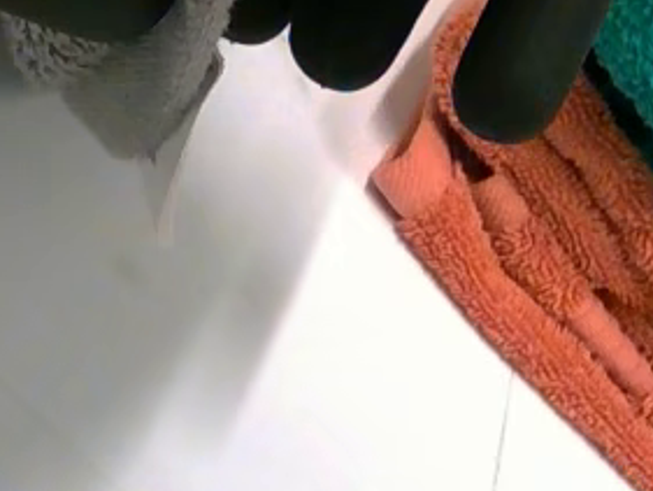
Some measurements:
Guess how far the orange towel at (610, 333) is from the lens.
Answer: I'd say 10.5 in.
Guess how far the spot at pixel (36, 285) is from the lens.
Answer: I'd say 6.7 in.
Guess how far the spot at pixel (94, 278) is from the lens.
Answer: I'd say 7.2 in.
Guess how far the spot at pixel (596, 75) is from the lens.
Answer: I'd say 10.0 in.
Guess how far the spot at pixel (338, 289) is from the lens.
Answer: I'd say 9.2 in.
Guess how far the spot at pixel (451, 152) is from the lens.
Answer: I'd say 10.3 in.
